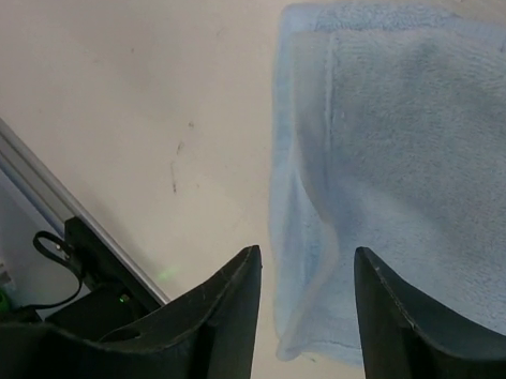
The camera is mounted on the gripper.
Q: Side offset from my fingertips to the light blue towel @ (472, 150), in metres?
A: right by 0.059 metres
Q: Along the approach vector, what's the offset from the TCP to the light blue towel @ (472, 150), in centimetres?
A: about 3.0 centimetres
